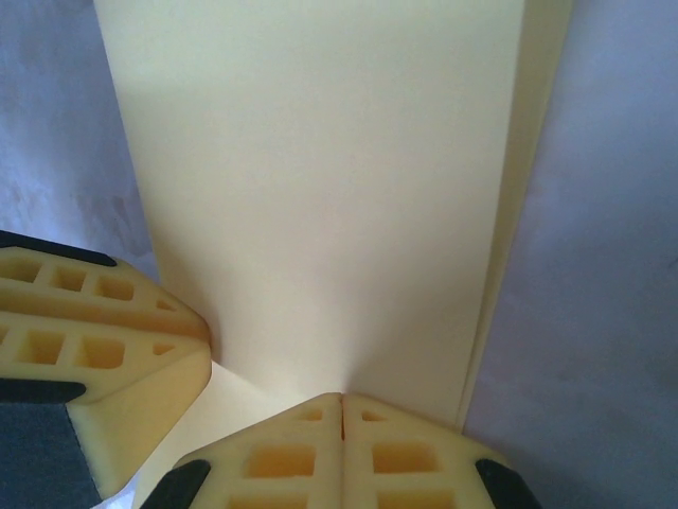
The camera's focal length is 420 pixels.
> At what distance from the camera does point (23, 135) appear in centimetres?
I'd say 20.8cm.
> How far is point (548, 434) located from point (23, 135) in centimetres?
~25.6cm
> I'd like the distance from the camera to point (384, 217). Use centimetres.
I'd say 7.8cm.
